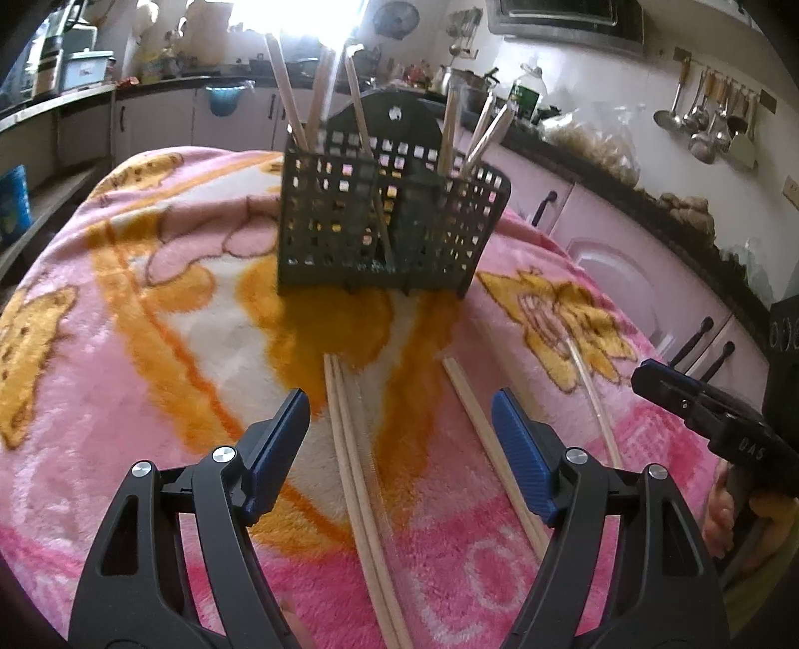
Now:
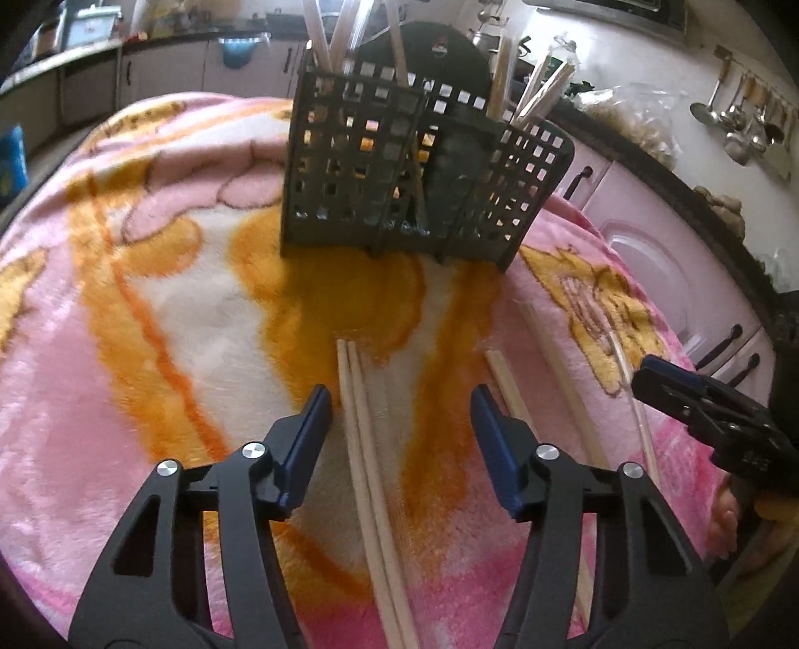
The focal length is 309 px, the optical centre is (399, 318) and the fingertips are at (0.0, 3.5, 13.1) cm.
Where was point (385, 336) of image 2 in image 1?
[360, 352]
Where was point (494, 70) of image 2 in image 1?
[443, 124]
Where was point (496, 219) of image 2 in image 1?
[451, 254]
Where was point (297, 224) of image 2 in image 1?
[290, 269]
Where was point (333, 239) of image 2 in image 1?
[318, 280]
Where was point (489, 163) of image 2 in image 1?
[436, 210]
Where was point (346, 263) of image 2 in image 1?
[330, 298]
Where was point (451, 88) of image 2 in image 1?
[407, 145]
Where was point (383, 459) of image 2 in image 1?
[359, 440]
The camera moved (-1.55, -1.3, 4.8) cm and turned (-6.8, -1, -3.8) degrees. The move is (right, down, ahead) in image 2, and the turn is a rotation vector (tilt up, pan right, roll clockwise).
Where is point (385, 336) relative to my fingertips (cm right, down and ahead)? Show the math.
In image 1: (360, 352)
Lens distortion: small
With the camera's turn undone = (360, 352) rotated by (6.8, 1, 3.8) degrees = (365, 313)
Parallax in y = 313 - 336 = -23 px
Pixels from centre = 313 - 318 = -5 px
Depth = (focal length * move down - pixels from centre * move ahead) / parallax = (309 * (-1.3) - (-5) * 4.8) / (-23) = (-401.7 - (-24)) / (-23) = -377.7 / (-23) = 16.4 cm
Right of the camera = (x - centre x) * depth / focal length = (385 - 399) * 16.4 / 309 = -0.7 cm
Down from the camera = (y - centre y) * depth / focal length = (336 - 318) * 16.4 / 309 = 1.0 cm
Offset = (right, down, depth) - fingertips = (-0.7, 1.0, 16.4) - (0.0, 3.5, 13.1) = (-0.7, -2.5, 3.3) cm
Between the fingers? no
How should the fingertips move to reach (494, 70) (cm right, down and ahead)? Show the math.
In image 1: (443, 124)
Lens distortion: too large to triangulate
Estimated depth ~ 17.4 cm
Right of the camera ~ 7.5 cm
Down from the camera ~ -19.4 cm
Offset = (right, down, depth) - fingertips = (7.5, -19.4, 17.4) - (0.0, 3.5, 13.1) = (7.5, -22.9, 4.3) cm
Between the fingers? no
